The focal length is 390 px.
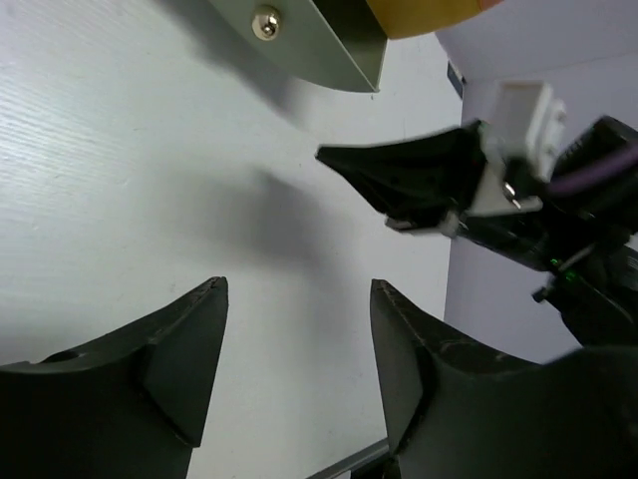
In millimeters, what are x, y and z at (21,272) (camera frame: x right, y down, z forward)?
(-163, 17, 217)

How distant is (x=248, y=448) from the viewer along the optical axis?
367 mm

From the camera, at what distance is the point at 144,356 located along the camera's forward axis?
0.256ft

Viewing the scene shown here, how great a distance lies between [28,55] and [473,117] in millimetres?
871

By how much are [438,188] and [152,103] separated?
206mm

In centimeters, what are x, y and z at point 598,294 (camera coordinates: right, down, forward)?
(20.2, 3.6, 27.2)

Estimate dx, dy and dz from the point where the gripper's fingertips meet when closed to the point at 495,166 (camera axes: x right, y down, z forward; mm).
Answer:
(105, -58, 61)

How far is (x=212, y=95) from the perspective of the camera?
12.47 inches

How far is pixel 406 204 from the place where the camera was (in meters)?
0.301

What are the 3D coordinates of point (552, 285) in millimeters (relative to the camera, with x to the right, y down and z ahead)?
(182, 32, 292)

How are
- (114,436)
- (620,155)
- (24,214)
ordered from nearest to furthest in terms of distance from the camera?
(114,436) < (24,214) < (620,155)

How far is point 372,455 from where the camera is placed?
0.564m

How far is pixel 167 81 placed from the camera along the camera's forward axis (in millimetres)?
285

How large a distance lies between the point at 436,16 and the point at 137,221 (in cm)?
28.3

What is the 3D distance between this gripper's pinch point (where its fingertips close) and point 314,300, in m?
0.295

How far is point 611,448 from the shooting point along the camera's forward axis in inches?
1.36

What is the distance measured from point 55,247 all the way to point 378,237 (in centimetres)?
40.9

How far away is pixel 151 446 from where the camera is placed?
82mm

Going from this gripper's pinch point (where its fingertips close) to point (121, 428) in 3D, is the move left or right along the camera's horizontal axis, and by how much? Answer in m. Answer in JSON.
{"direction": "left", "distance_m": 0.028}

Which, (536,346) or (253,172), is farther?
(536,346)

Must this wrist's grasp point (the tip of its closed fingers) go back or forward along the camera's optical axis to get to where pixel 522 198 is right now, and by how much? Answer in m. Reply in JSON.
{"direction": "forward", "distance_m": 0.074}

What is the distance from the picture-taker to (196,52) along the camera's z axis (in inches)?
11.91

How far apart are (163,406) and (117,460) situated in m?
0.016

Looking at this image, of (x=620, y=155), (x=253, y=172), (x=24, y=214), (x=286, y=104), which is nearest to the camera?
(x=24, y=214)

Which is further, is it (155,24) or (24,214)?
(155,24)

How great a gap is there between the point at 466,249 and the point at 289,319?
566 mm

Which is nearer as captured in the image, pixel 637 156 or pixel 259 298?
pixel 637 156
